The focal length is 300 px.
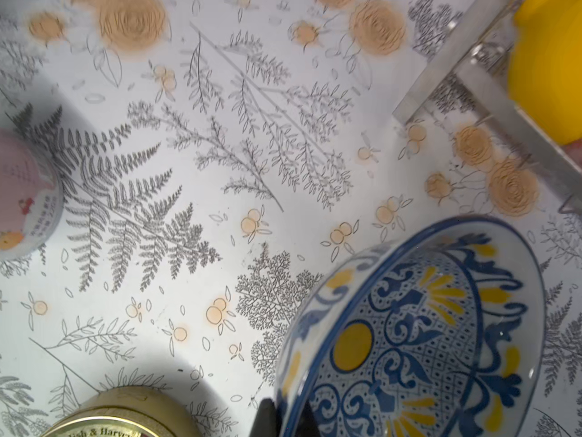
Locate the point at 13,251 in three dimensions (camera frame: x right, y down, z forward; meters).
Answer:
(-0.160, 0.018, 0.167)

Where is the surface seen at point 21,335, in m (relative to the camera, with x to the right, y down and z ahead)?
(-0.166, 0.067, 0.175)

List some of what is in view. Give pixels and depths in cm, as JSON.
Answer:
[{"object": "blue-and-yellow floral bowl", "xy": [414, 357], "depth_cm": 14.4}]

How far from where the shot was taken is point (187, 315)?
0.189 m

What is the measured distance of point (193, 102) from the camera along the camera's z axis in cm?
20.6

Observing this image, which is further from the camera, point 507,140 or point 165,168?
point 507,140

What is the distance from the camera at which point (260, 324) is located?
194 millimetres

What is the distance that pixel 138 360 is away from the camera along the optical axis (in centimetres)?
18.2

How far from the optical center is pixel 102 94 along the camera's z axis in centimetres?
19.9

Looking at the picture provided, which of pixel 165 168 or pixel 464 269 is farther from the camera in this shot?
pixel 165 168

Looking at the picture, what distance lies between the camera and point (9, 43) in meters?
0.196

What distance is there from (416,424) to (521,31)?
197 mm

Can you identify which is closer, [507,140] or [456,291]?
[456,291]

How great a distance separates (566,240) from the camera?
0.228m

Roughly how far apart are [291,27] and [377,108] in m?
0.080

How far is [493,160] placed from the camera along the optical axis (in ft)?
0.749

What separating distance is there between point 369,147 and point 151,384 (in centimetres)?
20.6

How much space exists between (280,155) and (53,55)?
15.9 centimetres
